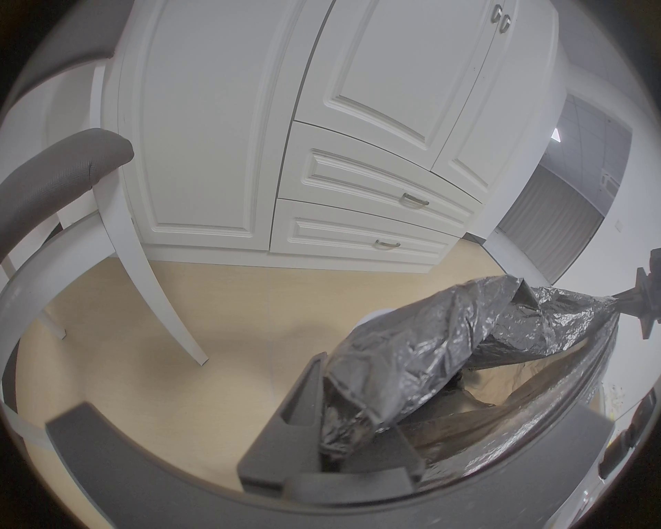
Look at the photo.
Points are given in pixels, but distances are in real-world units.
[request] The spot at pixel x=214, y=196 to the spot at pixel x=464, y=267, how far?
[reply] 153.3 centimeters
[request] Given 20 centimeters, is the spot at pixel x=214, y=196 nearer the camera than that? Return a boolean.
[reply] false
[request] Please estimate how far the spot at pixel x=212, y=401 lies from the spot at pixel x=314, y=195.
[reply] 53.5 centimeters
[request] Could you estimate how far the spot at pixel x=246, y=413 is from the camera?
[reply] 28.6 centimeters
